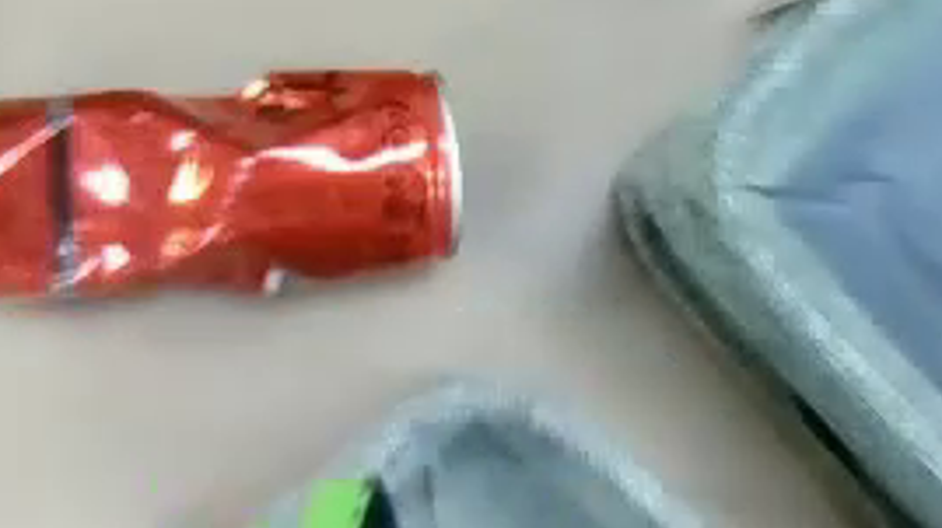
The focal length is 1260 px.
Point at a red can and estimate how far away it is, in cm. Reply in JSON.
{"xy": [320, 173], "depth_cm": 30.0}
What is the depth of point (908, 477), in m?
0.285
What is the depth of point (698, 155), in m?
0.288
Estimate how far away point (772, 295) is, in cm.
27.3
